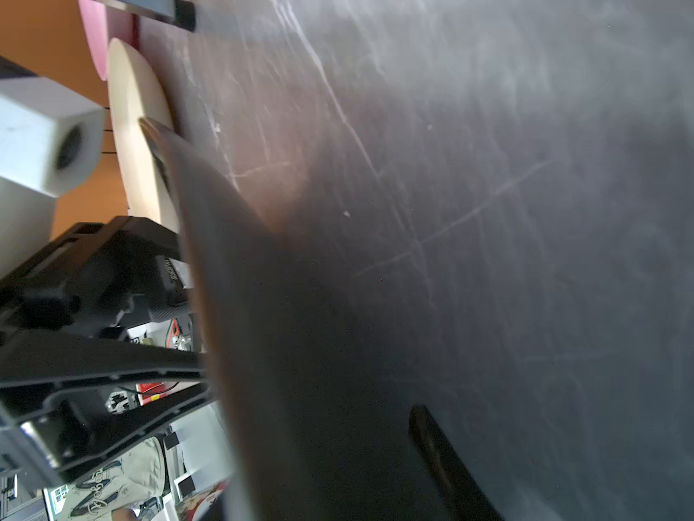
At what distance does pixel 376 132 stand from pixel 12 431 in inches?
6.27

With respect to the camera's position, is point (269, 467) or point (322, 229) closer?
point (269, 467)

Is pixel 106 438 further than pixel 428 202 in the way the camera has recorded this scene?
Yes

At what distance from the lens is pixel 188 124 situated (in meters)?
0.241

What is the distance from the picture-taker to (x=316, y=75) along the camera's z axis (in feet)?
0.387

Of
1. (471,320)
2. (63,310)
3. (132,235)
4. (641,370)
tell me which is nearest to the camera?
(641,370)

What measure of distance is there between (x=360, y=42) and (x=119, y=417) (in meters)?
0.178

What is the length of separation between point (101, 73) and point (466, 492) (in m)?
0.514

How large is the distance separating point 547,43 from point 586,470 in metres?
0.096

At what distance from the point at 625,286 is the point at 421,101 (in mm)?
67

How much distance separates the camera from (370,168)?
0.352ft

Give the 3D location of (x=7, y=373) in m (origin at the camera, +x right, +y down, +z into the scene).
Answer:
(-0.111, 0.035, 0.097)

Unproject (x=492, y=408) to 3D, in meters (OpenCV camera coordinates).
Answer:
(0.045, 0.042, 0.090)

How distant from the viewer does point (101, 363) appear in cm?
11.1

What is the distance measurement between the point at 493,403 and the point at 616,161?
68 millimetres

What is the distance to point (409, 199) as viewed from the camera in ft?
0.320

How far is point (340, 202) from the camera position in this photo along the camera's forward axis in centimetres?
12.3

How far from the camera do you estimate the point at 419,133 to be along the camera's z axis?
90 millimetres

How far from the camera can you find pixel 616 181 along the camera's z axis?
59 mm

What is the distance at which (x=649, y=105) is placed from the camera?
54mm

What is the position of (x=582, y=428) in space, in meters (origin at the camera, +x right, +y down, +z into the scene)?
(0.059, 0.039, 0.074)

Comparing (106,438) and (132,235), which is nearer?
(106,438)

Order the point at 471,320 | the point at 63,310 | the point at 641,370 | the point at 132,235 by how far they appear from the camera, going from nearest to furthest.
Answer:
1. the point at 641,370
2. the point at 471,320
3. the point at 63,310
4. the point at 132,235
